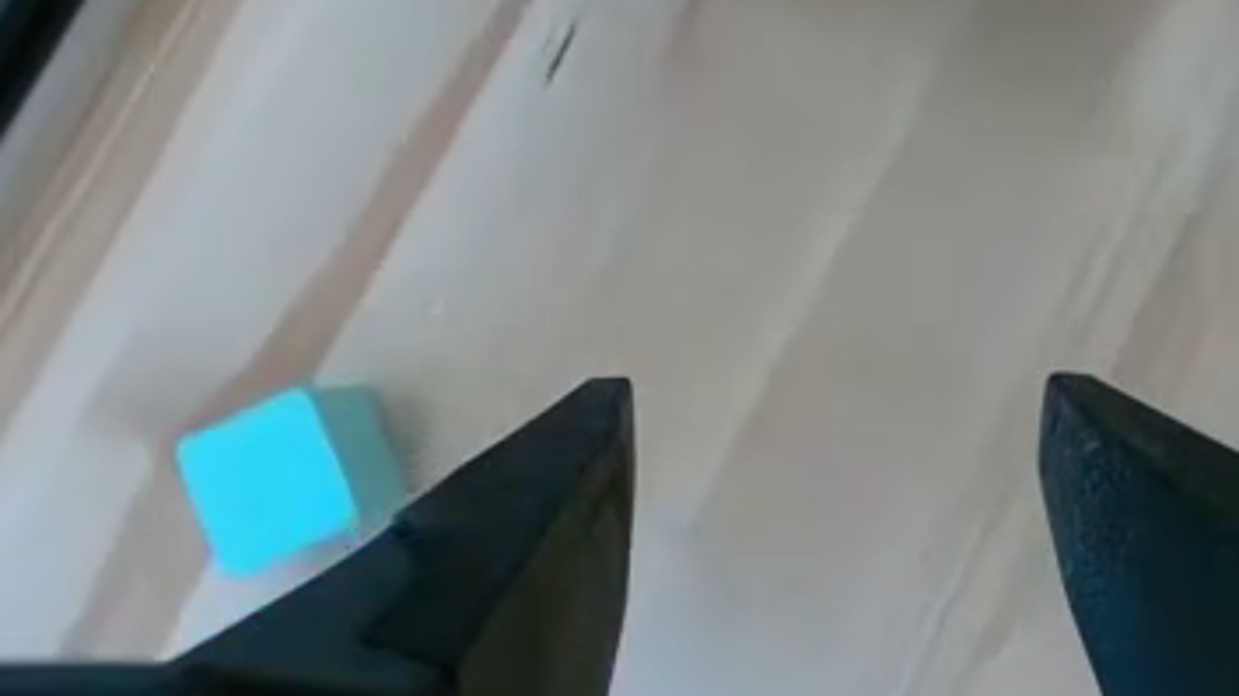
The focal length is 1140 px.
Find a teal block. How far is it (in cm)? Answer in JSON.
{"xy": [295, 484], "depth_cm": 22.1}
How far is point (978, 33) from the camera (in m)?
0.25
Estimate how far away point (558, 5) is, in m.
0.26
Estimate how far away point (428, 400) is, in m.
0.25
